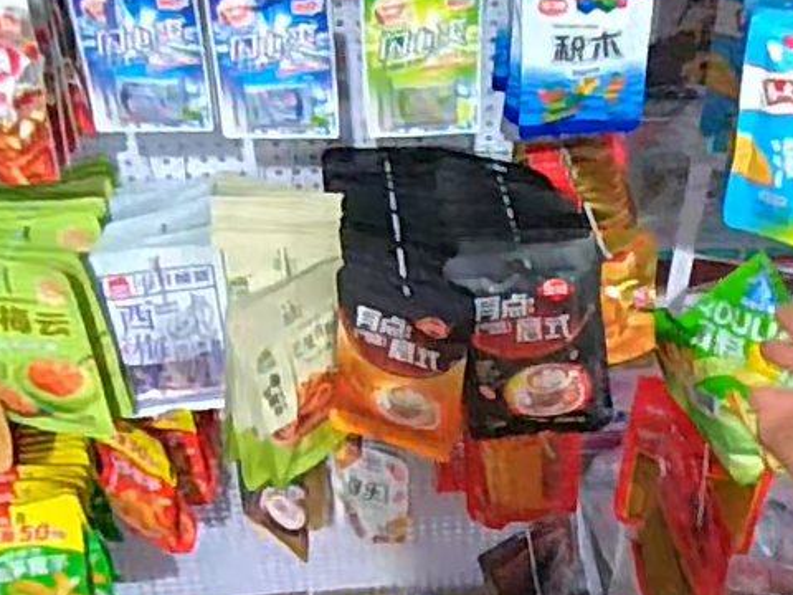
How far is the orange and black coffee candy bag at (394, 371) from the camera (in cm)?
80.3
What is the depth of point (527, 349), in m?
0.760
